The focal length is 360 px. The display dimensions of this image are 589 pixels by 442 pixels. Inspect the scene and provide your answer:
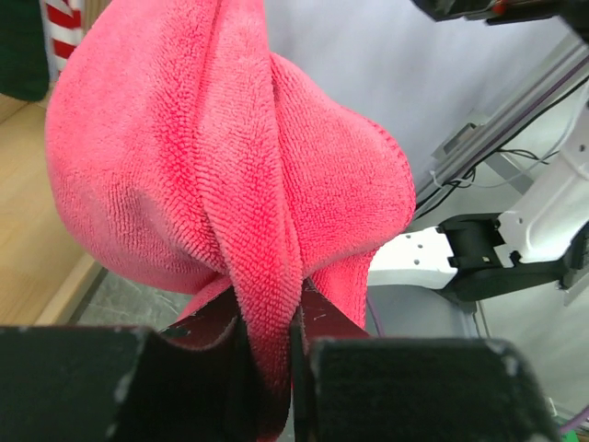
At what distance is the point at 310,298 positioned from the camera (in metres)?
0.10

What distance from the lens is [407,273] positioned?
16.25 inches

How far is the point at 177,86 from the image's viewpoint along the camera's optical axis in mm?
90

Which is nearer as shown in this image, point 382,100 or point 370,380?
point 370,380

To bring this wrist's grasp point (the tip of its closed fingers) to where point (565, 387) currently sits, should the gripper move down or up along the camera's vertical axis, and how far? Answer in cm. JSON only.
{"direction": "down", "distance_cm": 64.5}

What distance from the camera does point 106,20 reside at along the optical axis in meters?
0.11

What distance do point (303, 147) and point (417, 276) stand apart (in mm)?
356

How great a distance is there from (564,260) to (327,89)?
0.40 meters

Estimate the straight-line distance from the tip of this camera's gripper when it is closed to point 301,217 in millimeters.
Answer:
52

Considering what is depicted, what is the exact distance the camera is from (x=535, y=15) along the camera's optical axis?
0.20 m

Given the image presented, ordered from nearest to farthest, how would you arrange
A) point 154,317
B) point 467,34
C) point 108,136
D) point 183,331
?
point 183,331 → point 108,136 → point 154,317 → point 467,34

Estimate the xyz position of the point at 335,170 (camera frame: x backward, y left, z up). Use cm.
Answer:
(-10.6, -1.2, 1.6)

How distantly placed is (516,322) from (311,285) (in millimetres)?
1337

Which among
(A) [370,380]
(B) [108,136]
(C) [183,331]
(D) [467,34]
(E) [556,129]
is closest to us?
(A) [370,380]

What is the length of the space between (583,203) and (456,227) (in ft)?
0.42

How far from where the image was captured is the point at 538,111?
51.1cm

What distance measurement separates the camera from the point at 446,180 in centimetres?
62.2

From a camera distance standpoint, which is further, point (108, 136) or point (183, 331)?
point (108, 136)

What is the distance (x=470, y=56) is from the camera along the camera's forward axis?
531 mm

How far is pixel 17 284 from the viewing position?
1.298 ft

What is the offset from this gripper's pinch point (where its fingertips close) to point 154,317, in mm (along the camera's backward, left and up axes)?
(-301, 169, -100)

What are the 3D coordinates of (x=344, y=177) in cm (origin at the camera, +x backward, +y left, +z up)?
(-10.8, -1.5, 1.4)

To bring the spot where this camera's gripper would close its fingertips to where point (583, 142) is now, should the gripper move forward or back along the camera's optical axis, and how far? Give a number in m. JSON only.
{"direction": "forward", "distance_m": 0.172}

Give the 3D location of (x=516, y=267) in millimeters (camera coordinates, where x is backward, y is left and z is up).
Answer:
(-406, -254, -50)

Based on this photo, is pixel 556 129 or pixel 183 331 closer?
pixel 183 331

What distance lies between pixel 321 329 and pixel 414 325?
651 millimetres

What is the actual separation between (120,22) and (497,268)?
429 millimetres
